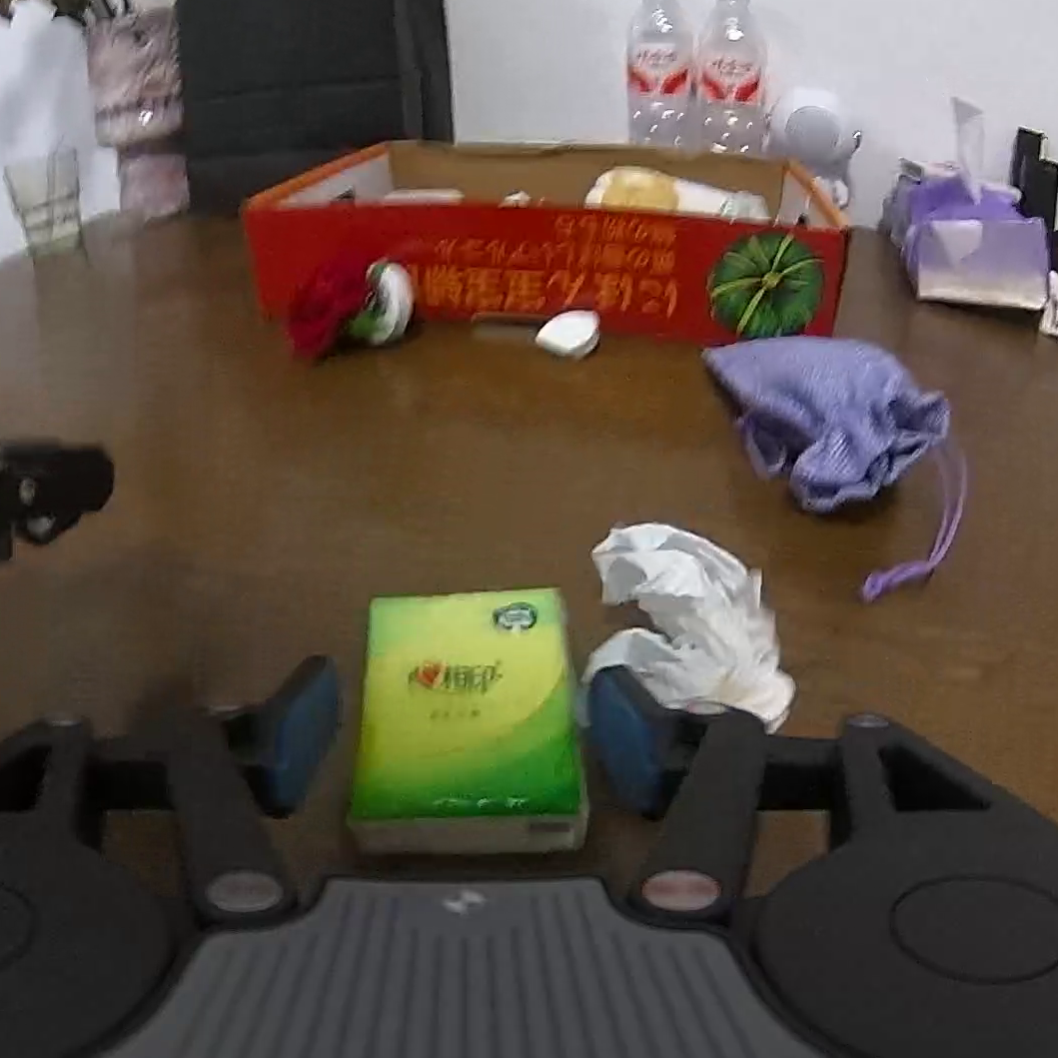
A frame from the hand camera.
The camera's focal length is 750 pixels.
Centring the red flower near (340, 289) horizontally in the photo means moving it to the right.
In this photo, the way the tissue box near (467, 726) must go, left or right, to reach the purple drawstring pouch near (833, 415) is right.
With the red flower as reference, camera depth of the purple drawstring pouch: closer.
In image terms, the vertical direction the red flower must move to reach the tissue box near (467, 726) is down.
Toward the purple drawstring pouch, the tissue box near (467, 726) must move in the image in this vertical direction: up.
Pushing the red flower to the tissue box near (467, 726) moves it, in depth from the camera, closer
